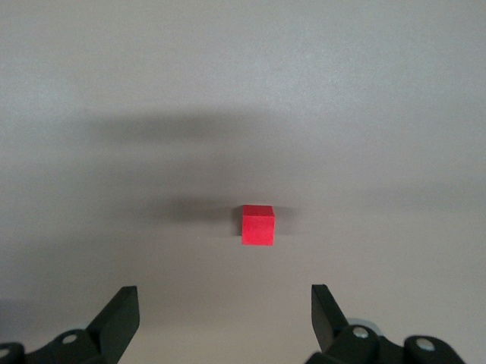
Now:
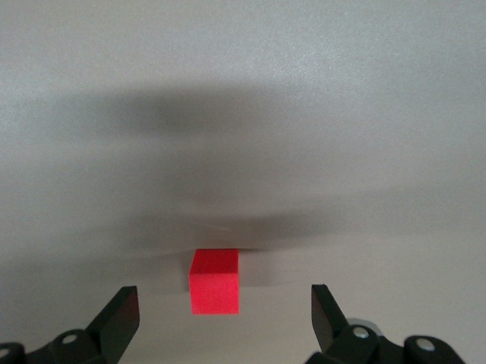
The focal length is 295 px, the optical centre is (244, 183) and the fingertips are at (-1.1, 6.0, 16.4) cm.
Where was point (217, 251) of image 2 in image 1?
[259, 206]
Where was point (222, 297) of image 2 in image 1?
[263, 233]
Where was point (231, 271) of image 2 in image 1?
[270, 215]
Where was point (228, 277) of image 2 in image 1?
[268, 218]
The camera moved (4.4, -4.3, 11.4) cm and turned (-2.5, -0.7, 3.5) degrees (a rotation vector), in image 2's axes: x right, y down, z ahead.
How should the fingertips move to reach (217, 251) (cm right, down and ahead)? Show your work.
Match in image 1: (259, 206)
Lens distortion: small
Corrected for the turn = (259, 206) rotated by (2.5, 0.7, -3.5) degrees = (264, 192)
Disparity in y = 192 - 251 = -59 px
Pixels from centre = 192 - 183 = 9 px
Depth = (focal length * move down - pixels from centre * move ahead) / disparity = (295 * (-4.3) - 9 * 11.4) / (-59) = (-1268.5 - 102.6) / (-59) = -1371.1 / (-59) = 23.2 cm
Right of the camera = (x - centre x) * depth / focal length = (217 - 244) * 23.2 / 295 = -2.1 cm
Down from the camera = (y - centre y) * depth / focal length = (251 - 183) * 23.2 / 295 = 5.3 cm
Offset = (right, down, depth) - fingertips = (-2.1, 5.3, 23.2) - (-1.1, 6.0, 16.4) = (-1.0, -0.7, 6.8) cm
Between the fingers? no
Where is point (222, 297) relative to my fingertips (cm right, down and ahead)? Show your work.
Match in image 1: (263, 233)
Lens distortion: small
Corrected for the turn = (263, 233) rotated by (2.5, 0.7, -3.5) degrees = (269, 219)
Disparity in y = 219 - 297 = -78 px
Pixels from centre = 219 - 183 = 36 px
Depth = (focal length * move down - pixels from centre * move ahead) / disparity = (295 * (-4.3) - 36 * 11.4) / (-78) = (-1268.5 - 410.4) / (-78) = -1678.9 / (-78) = 21.5 cm
Right of the camera = (x - centre x) * depth / focal length = (222 - 244) * 21.5 / 295 = -1.6 cm
Down from the camera = (y - centre y) * depth / focal length = (297 - 183) * 21.5 / 295 = 8.3 cm
Offset = (right, down, depth) - fingertips = (-1.6, 8.3, 21.5) - (-1.1, 6.0, 16.4) = (-0.5, 2.3, 5.1) cm
Between the fingers? no
